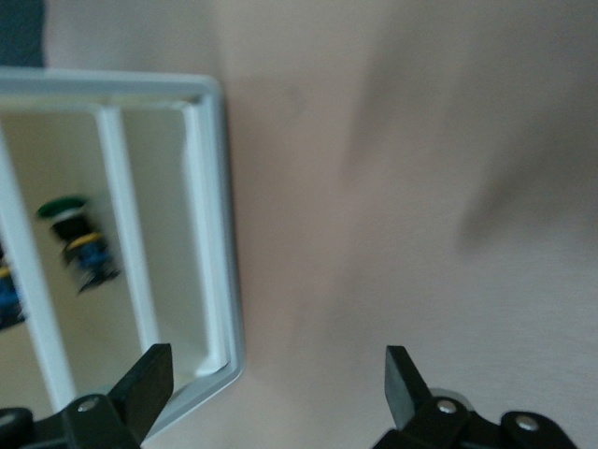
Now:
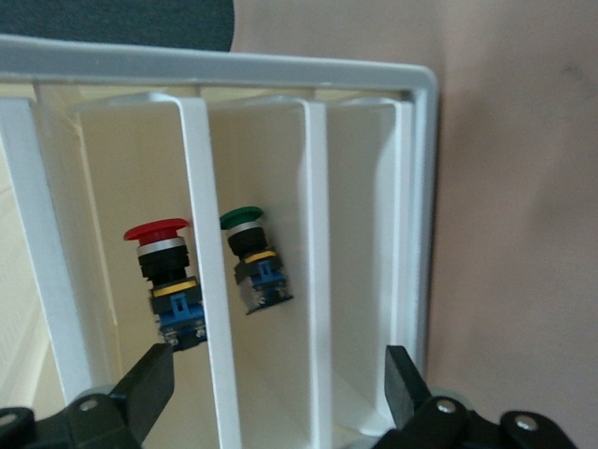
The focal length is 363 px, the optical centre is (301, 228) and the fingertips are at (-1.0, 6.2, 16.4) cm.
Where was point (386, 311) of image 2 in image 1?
[203, 275]
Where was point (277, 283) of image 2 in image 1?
[105, 261]
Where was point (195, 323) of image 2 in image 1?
[18, 302]
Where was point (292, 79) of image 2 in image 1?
[83, 90]
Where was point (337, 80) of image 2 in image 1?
[127, 90]
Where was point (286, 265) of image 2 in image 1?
[111, 245]
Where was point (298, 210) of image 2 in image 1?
[111, 200]
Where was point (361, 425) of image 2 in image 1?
[195, 370]
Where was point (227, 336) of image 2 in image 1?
[50, 310]
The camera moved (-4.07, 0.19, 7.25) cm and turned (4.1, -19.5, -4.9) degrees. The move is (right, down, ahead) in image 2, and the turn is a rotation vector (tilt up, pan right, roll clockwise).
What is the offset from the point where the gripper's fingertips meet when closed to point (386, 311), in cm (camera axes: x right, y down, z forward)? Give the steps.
Same point in image 1: (203, 275)
Lens distortion: small
Corrected for the turn = (203, 275) rotated by (-4.1, 19.5, 4.9) degrees = (324, 297)
Disparity in x = 324 − 386 = -62 px
Pixels from centre = 324 − 301 = 23 px
Depth = (focal length × move right − pixels from centre × move ahead) ÷ disparity = (363 × (-4.07) − 23 × 7.25) ÷ (-62) = (-1477.41 − 166.75) ÷ (-62) = -1644.16 ÷ (-62) = 26.5 cm
Right of the camera = (x − centre x) × depth ÷ focal length = (386 − 301) × 26.5 ÷ 363 = 6.2 cm
Down from the camera = (y − centre y) × depth ÷ focal length = (311 − 228) × 26.5 ÷ 363 = 6.1 cm
Offset = (right, down, depth) − fingertips = (6.2, 6.1, 26.5) − (-1.0, 6.2, 16.4) = (7.2, -0.1, 10.1) cm
Between the fingers? no
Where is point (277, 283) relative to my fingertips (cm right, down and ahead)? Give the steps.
Same point in image 1: (105, 261)
Lens distortion: small, but the point shifts too little to triangulate reliably
Depth ≈ 26.5 cm
Right of the camera = (x − centre x) × depth ÷ focal length = (277 − 301) × 26.5 ÷ 363 = -1.8 cm
Down from the camera = (y − centre y) × depth ÷ focal length = (283 − 228) × 26.5 ÷ 363 = 4.0 cm
Offset = (right, down, depth) − fingertips = (-1.8, 4.0, 26.5) − (-1.0, 6.2, 16.4) = (-0.8, -2.2, 10.1) cm
Between the fingers? no
